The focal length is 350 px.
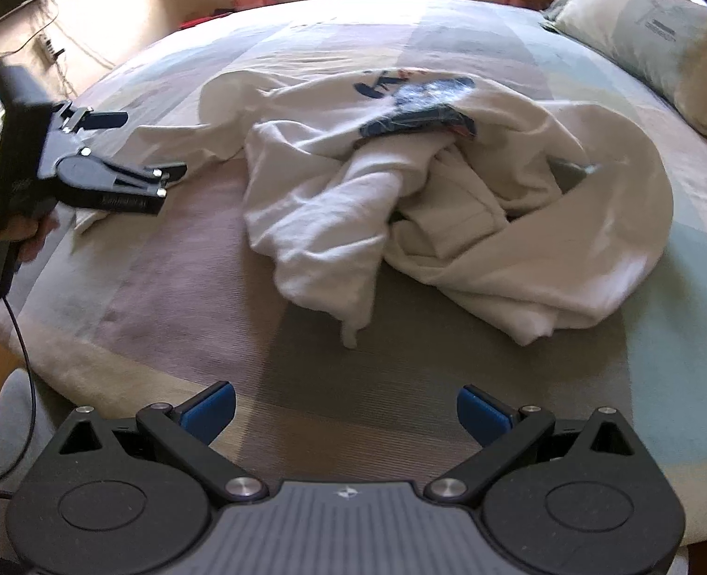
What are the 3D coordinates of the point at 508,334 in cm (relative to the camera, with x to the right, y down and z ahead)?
(9.6, 2.8, 19.8)

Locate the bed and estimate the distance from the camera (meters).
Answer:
(182, 312), 0.243 meters

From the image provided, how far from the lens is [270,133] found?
268 mm

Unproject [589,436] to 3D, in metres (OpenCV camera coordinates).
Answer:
(0.058, 0.036, 0.065)

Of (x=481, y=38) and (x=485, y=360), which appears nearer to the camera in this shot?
(x=485, y=360)

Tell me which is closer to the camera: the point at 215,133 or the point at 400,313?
the point at 400,313

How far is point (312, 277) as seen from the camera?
0.17 metres

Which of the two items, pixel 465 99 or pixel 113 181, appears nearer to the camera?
pixel 113 181

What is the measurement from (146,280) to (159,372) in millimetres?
93

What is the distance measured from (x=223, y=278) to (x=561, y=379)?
25.1 cm

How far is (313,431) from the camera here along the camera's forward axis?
0.19 metres

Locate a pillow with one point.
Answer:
[662, 47]

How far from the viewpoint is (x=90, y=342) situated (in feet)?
0.79

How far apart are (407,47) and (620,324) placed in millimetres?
581

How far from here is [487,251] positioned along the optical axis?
0.666 feet

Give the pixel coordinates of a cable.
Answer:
[24, 350]

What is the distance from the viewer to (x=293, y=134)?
271 mm

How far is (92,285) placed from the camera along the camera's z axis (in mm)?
275

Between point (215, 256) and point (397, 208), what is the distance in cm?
15.0

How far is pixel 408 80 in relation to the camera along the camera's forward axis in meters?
0.26
